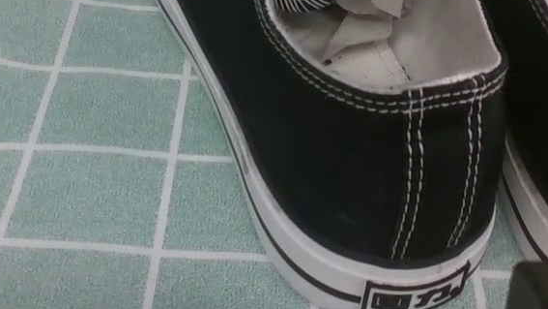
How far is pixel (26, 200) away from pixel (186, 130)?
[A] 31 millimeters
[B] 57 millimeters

B

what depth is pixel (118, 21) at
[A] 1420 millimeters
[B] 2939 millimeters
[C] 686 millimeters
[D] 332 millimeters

D

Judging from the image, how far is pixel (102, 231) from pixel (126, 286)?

22 millimeters.

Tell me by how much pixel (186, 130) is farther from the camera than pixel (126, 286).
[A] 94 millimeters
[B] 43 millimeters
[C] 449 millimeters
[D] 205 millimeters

B

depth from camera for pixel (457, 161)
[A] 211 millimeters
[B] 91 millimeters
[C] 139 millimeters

A

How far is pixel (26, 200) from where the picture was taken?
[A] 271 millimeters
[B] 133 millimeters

A

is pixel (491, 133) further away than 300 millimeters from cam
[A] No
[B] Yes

A

